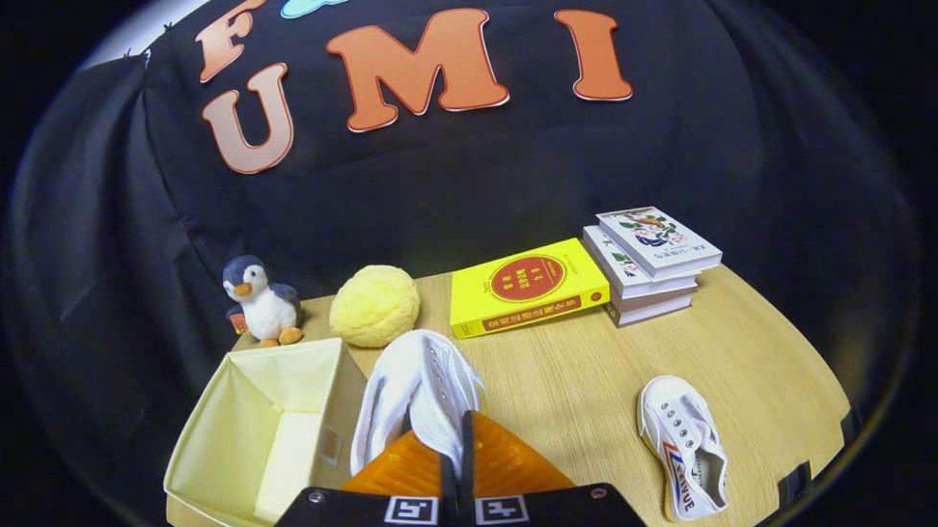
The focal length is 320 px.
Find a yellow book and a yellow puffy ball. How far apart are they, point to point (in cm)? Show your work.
Yellow book: at (527, 288), depth ≈ 51.0 cm
Yellow puffy ball: at (375, 304), depth ≈ 49.1 cm
Gap in the image plane ≈ 24.6 cm
Depth gap = 51.0 − 49.1 = 1.9 cm
Distance = √(gap in the image plane² + depth gap²) = √(24.6² + 1.9²) = 24.7 cm
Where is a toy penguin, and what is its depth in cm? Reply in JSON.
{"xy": [262, 299], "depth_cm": 56.7}
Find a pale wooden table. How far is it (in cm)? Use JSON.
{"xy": [582, 385], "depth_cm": 37.9}
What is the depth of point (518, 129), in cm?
59.6
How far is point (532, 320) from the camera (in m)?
0.49
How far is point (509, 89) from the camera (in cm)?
54.0
